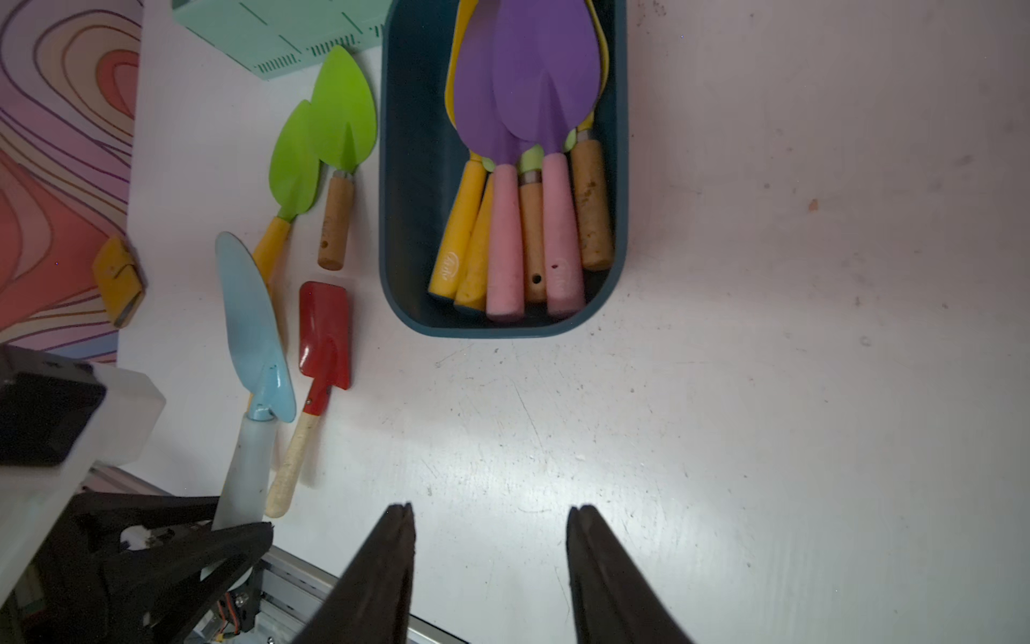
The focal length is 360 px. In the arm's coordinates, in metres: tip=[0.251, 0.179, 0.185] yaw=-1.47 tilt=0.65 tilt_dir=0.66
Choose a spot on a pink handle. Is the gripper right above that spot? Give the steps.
Pink handle: pixel (563, 269)
Where the gripper would land: (592, 416)
Error right in the picture ≈ -0.013 m
Error up in the picture ≈ 0.092 m
Picture right, in the arm's axes = (cos(yaw), sin(yaw)) = (cos(-1.47), sin(-1.47)) = (0.101, -0.995)
Picture up, in the arm's axes = (-sin(yaw), cos(yaw)) = (0.995, 0.101)
Move = error right × picture right + error up × picture up = -0.013 × (0.101, -0.995) + 0.092 × (0.995, 0.101) = (0.090, 0.022) m
Goal = tip + move = (0.251, 0.179) + (0.090, 0.022) = (0.341, 0.201) m
Distance to move = √(0.090² + 0.022²) = 0.093 m
Lined up (within 0.02 m)? 0.093 ≥ 0.02, so no
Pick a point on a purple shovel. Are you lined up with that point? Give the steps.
Purple shovel: pixel (545, 36)
Where the gripper would land: (592, 416)
Error right in the picture ≈ -0.021 m
Error up in the picture ≈ 0.232 m
Picture right, in the arm's axes = (cos(yaw), sin(yaw)) = (cos(-1.47), sin(-1.47)) = (0.101, -0.995)
Picture up, in the arm's axes = (-sin(yaw), cos(yaw)) = (0.995, 0.101)
Move = error right × picture right + error up × picture up = -0.021 × (0.101, -0.995) + 0.232 × (0.995, 0.101) = (0.229, 0.044) m
Goal = tip + move = (0.251, 0.179) + (0.229, 0.044) = (0.480, 0.223) m
Distance to move = √(0.229² + 0.044²) = 0.233 m
Lined up (within 0.02 m)? 0.233 ≥ 0.02, so no
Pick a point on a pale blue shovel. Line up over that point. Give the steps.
Pale blue shovel: pixel (255, 350)
Where the gripper would land: (592, 416)
Error right in the picture ≈ -0.168 m
Error up in the picture ≈ 0.042 m
Picture right, in the arm's axes = (cos(yaw), sin(yaw)) = (cos(-1.47), sin(-1.47)) = (0.101, -0.995)
Picture up, in the arm's axes = (-sin(yaw), cos(yaw)) = (0.995, 0.101)
Move = error right × picture right + error up × picture up = -0.168 × (0.101, -0.995) + 0.042 × (0.995, 0.101) = (0.025, 0.171) m
Goal = tip + move = (0.251, 0.179) + (0.025, 0.171) = (0.276, 0.350) m
Distance to move = √(0.025² + 0.171²) = 0.173 m
Lined up before the move (within 0.02 m)? 0.173 ≥ 0.02, so no
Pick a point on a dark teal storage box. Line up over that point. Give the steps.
Dark teal storage box: pixel (424, 155)
Where the gripper would land: (592, 416)
Error right in the picture ≈ -0.127 m
Error up in the picture ≈ 0.189 m
Picture right, in the arm's axes = (cos(yaw), sin(yaw)) = (cos(-1.47), sin(-1.47)) = (0.101, -0.995)
Picture up, in the arm's axes = (-sin(yaw), cos(yaw)) = (0.995, 0.101)
Move = error right × picture right + error up × picture up = -0.127 × (0.101, -0.995) + 0.189 × (0.995, 0.101) = (0.175, 0.145) m
Goal = tip + move = (0.251, 0.179) + (0.175, 0.145) = (0.426, 0.324) m
Distance to move = √(0.175² + 0.145²) = 0.227 m
Lined up before the move (within 0.02 m)? 0.227 ≥ 0.02, so no
